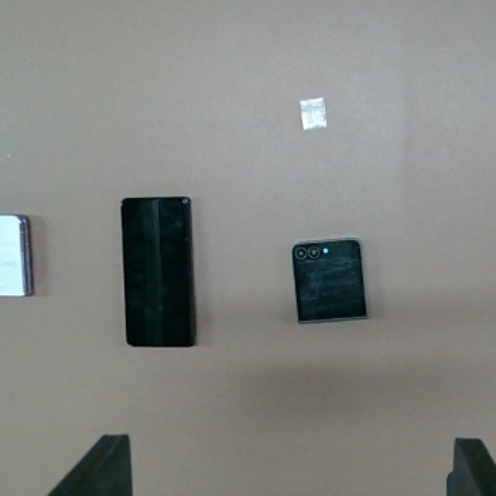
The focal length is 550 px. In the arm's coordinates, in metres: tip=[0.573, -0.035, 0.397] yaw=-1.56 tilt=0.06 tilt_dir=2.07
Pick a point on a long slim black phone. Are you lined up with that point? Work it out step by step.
Long slim black phone: pixel (158, 280)
Going straight down, the gripper lands at: (340, 258)
Error right in the image ≈ -0.188 m
Error up in the image ≈ -0.021 m
Image right, in the arm's axes = (cos(yaw), sin(yaw)) = (cos(-1.56), sin(-1.56)) = (0.011, -1.000)
Image up, in the arm's axes = (-sin(yaw), cos(yaw)) = (1.000, 0.011)
Move = error right × image right + error up × image up = -0.188 × (0.011, -1.000) + (-0.021) × (1.000, 0.011) = (-0.023, 0.188) m
Goal = tip + move = (0.573, -0.035) + (-0.023, 0.188) = (0.550, 0.153) m
Distance to move = √((-0.023)² + 0.188²) = 0.189 m
Lined up (within 0.02 m)? 0.189 ≥ 0.02, so no
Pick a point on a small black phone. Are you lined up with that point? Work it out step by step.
Small black phone: pixel (328, 273)
Going straight down, the gripper lands at: (340, 258)
Error right in the image ≈ -0.011 m
Error up in the image ≈ -0.016 m
Image right, in the arm's axes = (cos(yaw), sin(yaw)) = (cos(-1.56), sin(-1.56)) = (0.011, -1.000)
Image up, in the arm's axes = (-sin(yaw), cos(yaw)) = (1.000, 0.011)
Move = error right × image right + error up × image up = -0.011 × (0.011, -1.000) + (-0.016) × (1.000, 0.011) = (-0.016, 0.011) m
Goal = tip + move = (0.573, -0.035) + (-0.016, 0.011) = (0.557, -0.024) m
Distance to move = √((-0.016)² + 0.011²) = 0.019 m
Lined up (within 0.02 m)? 0.019 < 0.02, so yes
